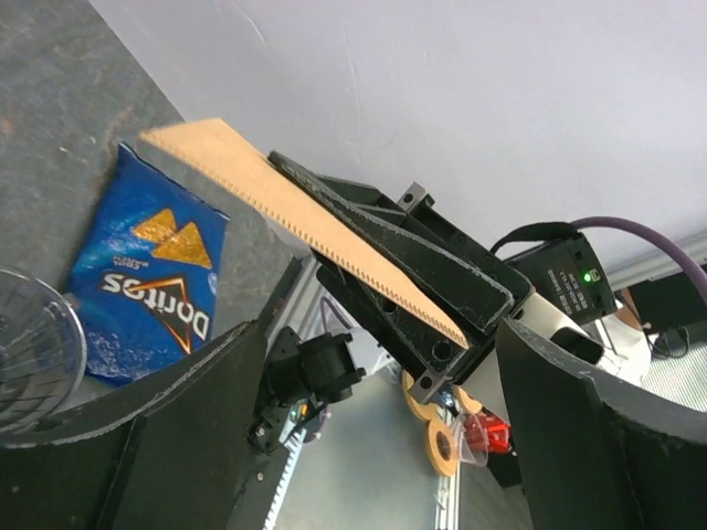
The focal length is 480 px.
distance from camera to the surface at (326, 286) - 10.5 in
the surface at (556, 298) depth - 10.9 in
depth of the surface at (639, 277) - 31.8 in
